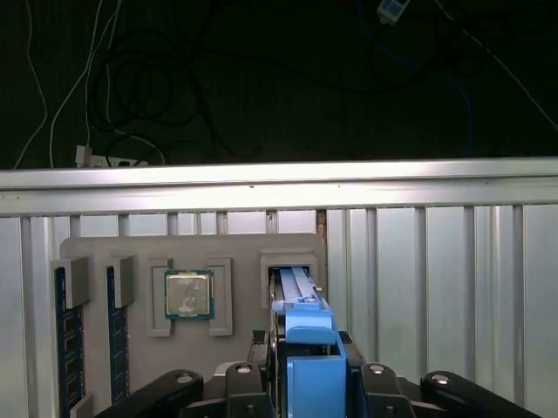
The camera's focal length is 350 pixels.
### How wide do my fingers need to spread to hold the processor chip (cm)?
3.5

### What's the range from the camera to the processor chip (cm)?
25.7

